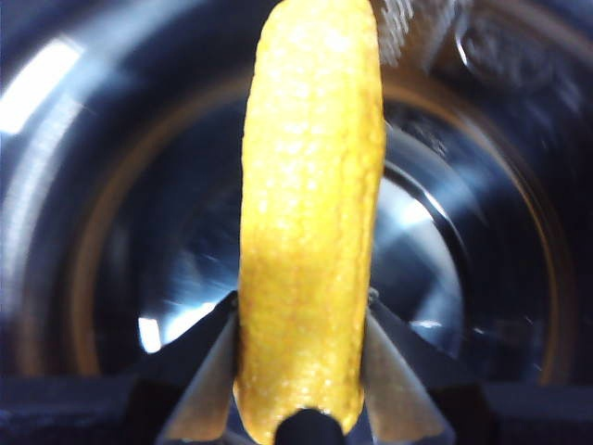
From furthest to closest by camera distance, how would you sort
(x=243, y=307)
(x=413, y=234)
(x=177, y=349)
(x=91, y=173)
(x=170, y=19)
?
(x=413, y=234)
(x=91, y=173)
(x=170, y=19)
(x=243, y=307)
(x=177, y=349)

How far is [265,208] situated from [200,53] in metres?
0.080

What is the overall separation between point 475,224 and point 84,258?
0.522 feet

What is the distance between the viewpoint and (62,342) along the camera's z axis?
0.538 feet

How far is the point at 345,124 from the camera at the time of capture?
93 mm

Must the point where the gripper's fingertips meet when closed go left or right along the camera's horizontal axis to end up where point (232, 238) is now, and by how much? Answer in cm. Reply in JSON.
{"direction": "left", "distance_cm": 3.4}

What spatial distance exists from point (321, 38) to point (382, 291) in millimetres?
120

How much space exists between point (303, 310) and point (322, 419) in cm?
2.4

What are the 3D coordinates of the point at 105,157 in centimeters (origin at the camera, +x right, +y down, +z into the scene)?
(-7.5, -2.4, 15.8)

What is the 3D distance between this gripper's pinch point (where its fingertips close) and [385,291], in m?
0.064

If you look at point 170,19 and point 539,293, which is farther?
point 539,293

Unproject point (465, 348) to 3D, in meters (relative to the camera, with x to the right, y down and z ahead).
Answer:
(0.070, 0.055, 0.181)

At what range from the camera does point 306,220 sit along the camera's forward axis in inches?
3.64

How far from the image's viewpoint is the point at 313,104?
3.65 inches

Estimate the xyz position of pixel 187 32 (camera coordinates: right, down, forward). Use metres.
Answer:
(-0.038, -0.062, 0.138)

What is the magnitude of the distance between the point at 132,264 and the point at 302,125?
0.413 feet

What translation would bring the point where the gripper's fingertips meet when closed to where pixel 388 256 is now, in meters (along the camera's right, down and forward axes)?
(0.038, -0.010, 0.052)

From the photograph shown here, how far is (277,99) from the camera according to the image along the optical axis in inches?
3.71

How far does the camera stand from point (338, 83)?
0.306ft

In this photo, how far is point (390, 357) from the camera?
0.085m

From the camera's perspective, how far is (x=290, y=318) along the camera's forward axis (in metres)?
0.095

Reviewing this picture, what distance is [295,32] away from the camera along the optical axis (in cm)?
9.6

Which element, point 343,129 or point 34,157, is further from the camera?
point 34,157

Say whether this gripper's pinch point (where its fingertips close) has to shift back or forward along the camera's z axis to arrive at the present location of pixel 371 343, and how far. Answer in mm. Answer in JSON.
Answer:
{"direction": "back", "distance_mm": 36}

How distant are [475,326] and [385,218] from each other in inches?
2.35

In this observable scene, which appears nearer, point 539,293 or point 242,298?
point 242,298

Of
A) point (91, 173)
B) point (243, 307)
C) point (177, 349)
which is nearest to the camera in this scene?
point (177, 349)
